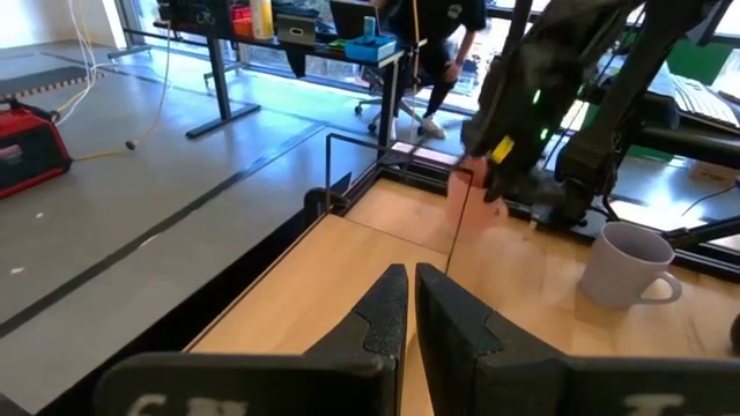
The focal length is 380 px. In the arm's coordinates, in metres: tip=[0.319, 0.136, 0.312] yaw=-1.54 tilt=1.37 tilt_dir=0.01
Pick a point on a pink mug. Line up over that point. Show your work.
Pink mug: pixel (481, 214)
Spot straight below the gripper: below the image
Offset right in the image: about 0.158 m
Offset up in the image: about 0.368 m
Image right, in the arm's axes = (cos(yaw), sin(yaw)) = (cos(-1.54), sin(-1.54)) = (0.031, -1.000)
Image up, in the arm's axes = (-sin(yaw), cos(yaw)) = (1.000, 0.031)
Move = offset right * image right + offset up * image up = 0.158 * (0.031, -1.000) + 0.368 * (1.000, 0.031) = (0.373, -0.147) m
Target = tip + move = (0.319, 0.136) + (0.373, -0.147) = (0.692, -0.011) m
Distance to move = sqrt(0.373^2 + (-0.147)^2) = 0.401 m
Lined up already (within 0.02 m)? 0.401 >= 0.02, so no
